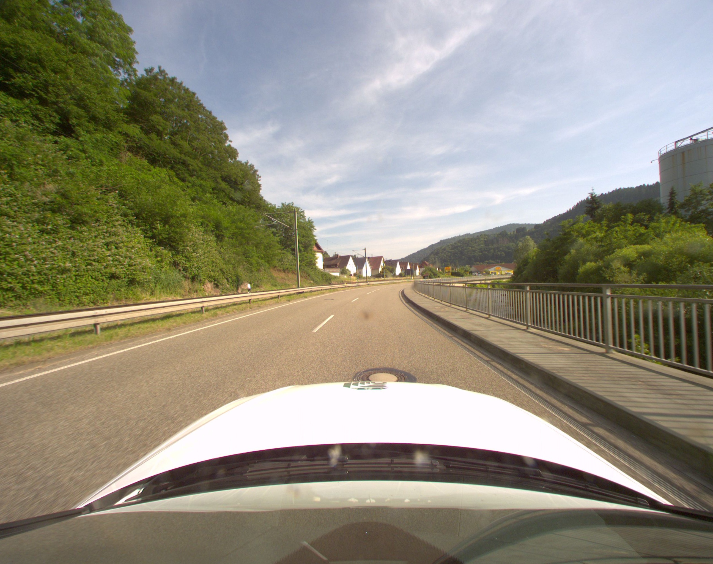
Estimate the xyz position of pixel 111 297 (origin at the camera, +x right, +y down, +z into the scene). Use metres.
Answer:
(-13.76, 0.92, 14.70)

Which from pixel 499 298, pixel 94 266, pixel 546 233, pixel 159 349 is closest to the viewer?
pixel 159 349

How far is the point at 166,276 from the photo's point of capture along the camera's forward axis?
1826 centimetres

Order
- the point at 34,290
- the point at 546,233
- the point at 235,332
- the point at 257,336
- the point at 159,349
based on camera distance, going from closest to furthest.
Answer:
the point at 159,349
the point at 257,336
the point at 235,332
the point at 34,290
the point at 546,233

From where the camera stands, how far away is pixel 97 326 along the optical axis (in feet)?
23.8

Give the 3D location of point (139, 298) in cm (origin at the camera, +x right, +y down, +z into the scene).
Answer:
(-1355, 112, 1626)

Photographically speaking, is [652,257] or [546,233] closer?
[652,257]

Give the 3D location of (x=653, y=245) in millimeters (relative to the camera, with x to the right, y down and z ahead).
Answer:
(23879, -2827, 21792)

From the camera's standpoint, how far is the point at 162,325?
7.92 meters

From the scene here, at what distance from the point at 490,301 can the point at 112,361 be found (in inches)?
395

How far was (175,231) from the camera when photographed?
1888cm

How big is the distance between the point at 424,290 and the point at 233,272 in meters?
18.3

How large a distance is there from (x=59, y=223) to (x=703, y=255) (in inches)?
1563

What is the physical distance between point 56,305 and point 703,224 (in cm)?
4766

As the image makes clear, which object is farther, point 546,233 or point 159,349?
point 546,233

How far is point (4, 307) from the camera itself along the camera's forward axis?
1057 cm

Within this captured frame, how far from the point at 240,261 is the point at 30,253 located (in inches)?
677

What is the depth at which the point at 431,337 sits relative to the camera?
7168 millimetres

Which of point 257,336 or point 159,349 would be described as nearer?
point 159,349

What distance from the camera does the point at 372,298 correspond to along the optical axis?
22.4 metres

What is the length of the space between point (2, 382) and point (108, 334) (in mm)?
2468

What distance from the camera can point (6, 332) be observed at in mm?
4757

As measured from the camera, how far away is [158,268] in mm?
18234
